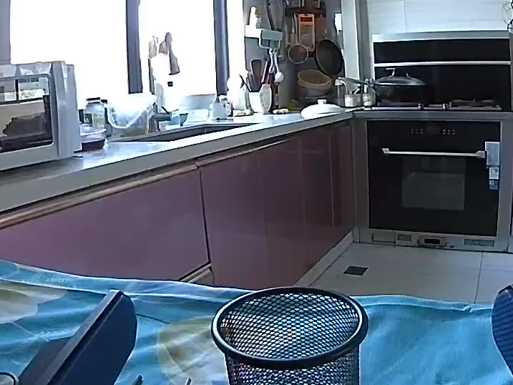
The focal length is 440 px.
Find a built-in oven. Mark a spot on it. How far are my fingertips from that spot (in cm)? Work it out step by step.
Where the fingertips would meet: pixel (315, 292), depth ≈ 12.9 cm
Built-in oven: pixel (438, 178), depth ≈ 241.1 cm
Ahead = object depth − fingertip depth = 241.1 − 12.9 = 228.2 cm
Right of the fingertips ≈ 71.3 cm
Down from the fingertips ≈ 0.3 cm
Total distance = √(ahead² + right² + down²) = √(228.2² + 71.3² + 0.3²) = 239.1 cm
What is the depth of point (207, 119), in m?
2.19
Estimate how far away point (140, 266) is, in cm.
105.1
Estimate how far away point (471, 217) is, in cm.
237.5
